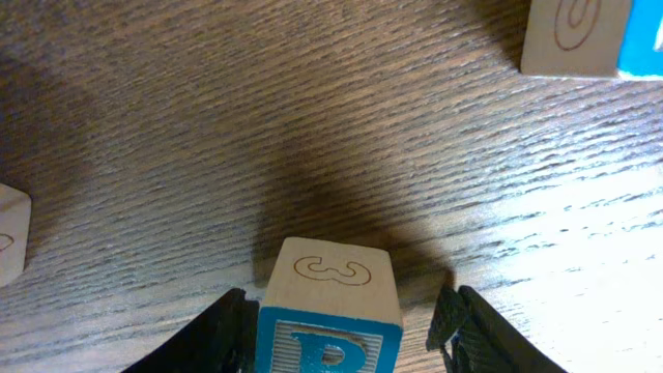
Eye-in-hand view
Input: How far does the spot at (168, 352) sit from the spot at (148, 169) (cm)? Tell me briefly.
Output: The Euclidean distance from the spot at (148, 169) to the spot at (168, 352) measures 5.7 cm.
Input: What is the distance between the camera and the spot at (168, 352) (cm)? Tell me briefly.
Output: In this image, the depth of the spot at (168, 352) is roughly 5.8 cm.
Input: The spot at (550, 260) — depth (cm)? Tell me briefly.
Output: The distance between the lens and the spot at (550, 260) is 9.7 cm.
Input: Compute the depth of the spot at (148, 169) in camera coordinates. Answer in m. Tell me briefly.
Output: The estimated depth of the spot at (148, 169) from the camera is 0.097 m.
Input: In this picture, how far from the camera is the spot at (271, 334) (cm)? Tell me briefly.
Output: The range from the camera to the spot at (271, 334) is 7.1 cm.
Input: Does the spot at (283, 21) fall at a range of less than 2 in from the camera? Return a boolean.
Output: false
